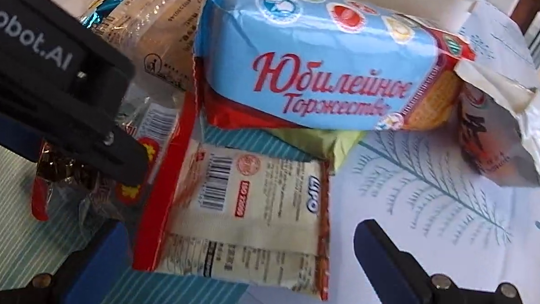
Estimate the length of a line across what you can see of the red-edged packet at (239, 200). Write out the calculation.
Physical span: about 8.0 cm
Edges: (153, 187), (328, 215)
Apparent span = sqrt((328 - 153)^2 + (215 - 187)^2) = 177 px
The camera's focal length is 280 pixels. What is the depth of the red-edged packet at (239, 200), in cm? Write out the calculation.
Distance from the camera = focal length * physical span / apparent span = 280 * 8.0 / 177 = 12.7 cm
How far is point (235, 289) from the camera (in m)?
0.12
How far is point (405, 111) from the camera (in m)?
0.13
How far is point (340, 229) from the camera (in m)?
0.13
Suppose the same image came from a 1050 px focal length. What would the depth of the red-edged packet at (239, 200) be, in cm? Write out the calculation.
Distance from the camera = focal length * physical span / apparent span = 1050 * 8.0 / 177 = 47.5 cm
